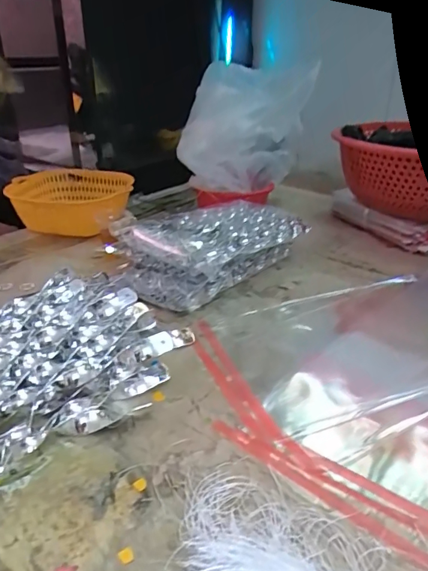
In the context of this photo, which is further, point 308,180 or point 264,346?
point 308,180

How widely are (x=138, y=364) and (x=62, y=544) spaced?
19.5 cm

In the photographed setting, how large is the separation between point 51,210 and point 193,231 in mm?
358

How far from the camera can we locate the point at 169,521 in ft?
1.225

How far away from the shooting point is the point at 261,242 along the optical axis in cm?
75.4

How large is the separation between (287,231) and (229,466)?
18.51 inches

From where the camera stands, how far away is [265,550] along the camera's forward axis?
346 mm

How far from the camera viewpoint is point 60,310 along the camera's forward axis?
53.6cm

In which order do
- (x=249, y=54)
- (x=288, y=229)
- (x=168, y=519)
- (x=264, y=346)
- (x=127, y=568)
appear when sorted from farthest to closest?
(x=249, y=54), (x=288, y=229), (x=264, y=346), (x=168, y=519), (x=127, y=568)

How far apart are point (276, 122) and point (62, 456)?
0.783 m

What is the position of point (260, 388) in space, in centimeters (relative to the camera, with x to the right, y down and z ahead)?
(5.3, 11.8, 51.9)

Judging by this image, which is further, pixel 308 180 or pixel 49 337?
pixel 308 180

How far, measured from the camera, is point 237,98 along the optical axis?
39.43 inches

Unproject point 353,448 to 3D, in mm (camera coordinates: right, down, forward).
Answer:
(138, 160, 444)

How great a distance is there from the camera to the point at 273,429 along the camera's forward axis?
1.523 ft

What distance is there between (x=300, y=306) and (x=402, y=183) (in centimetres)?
34.5

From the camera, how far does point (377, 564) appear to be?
34.2 centimetres

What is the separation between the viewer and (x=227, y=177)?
0.998 m

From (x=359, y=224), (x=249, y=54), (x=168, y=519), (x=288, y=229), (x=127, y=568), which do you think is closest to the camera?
(x=127, y=568)

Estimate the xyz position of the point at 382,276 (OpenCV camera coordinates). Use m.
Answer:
(0.298, -0.015, 0.797)

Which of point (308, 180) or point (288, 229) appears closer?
point (288, 229)

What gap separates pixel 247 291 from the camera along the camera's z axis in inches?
29.03

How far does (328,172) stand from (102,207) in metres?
0.838
